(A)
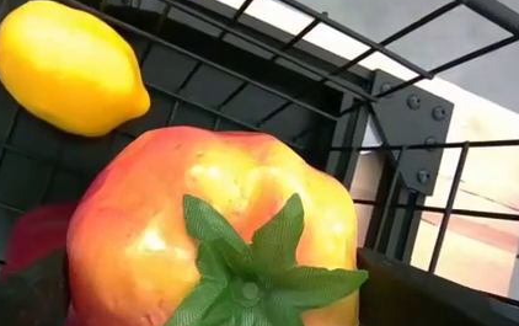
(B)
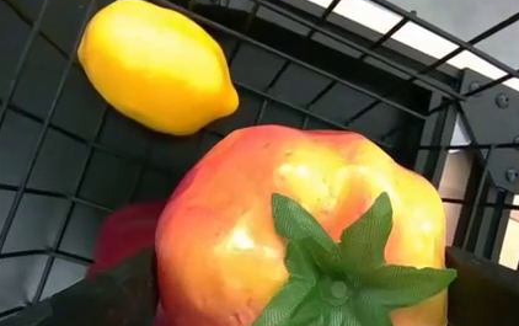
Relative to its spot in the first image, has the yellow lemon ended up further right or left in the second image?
Right
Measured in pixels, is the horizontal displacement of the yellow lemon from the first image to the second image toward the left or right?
Right
